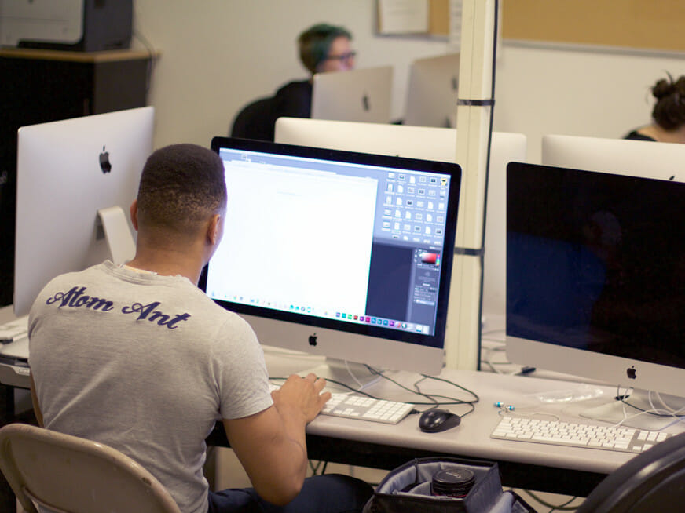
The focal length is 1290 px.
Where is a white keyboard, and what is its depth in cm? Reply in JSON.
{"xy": [576, 434], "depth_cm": 282.0}
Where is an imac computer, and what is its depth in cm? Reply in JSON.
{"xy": [641, 286], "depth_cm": 288.1}
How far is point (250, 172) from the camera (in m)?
3.127
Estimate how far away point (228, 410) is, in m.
2.546
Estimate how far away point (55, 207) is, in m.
3.202
